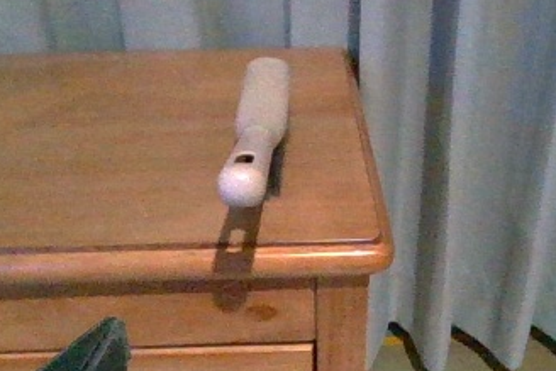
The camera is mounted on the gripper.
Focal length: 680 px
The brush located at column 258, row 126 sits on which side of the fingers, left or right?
Left

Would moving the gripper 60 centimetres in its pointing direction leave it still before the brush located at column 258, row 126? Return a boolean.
False

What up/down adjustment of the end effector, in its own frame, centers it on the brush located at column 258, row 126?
Down by 11.5 centimetres

